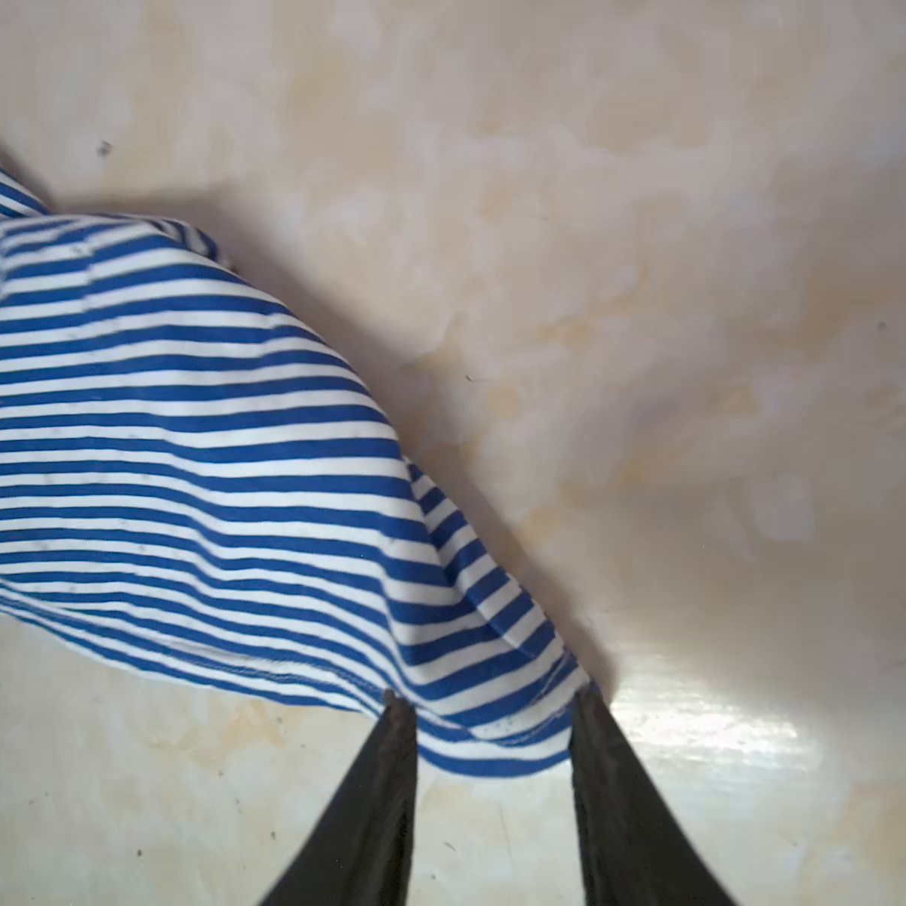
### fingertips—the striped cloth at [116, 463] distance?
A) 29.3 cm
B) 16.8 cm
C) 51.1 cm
B) 16.8 cm

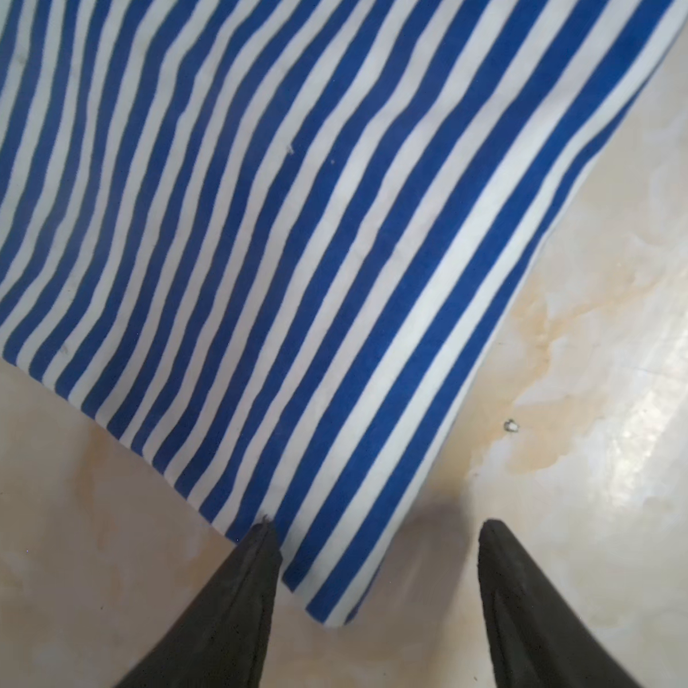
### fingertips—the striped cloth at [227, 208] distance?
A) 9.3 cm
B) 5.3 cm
A) 9.3 cm

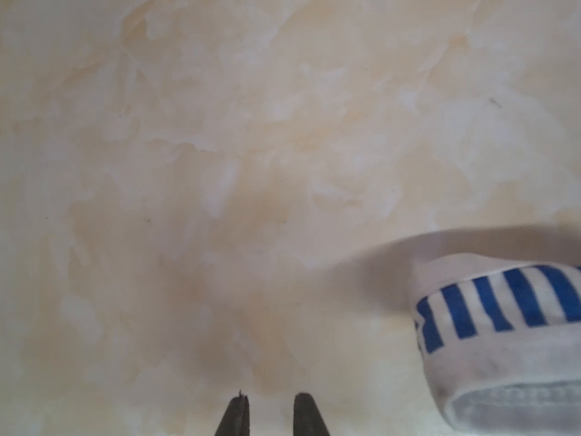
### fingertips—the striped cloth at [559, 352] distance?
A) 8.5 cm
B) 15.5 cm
A) 8.5 cm

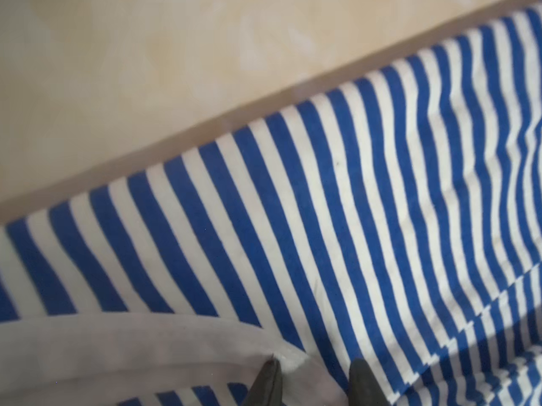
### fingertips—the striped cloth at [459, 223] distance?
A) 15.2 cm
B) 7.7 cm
B) 7.7 cm

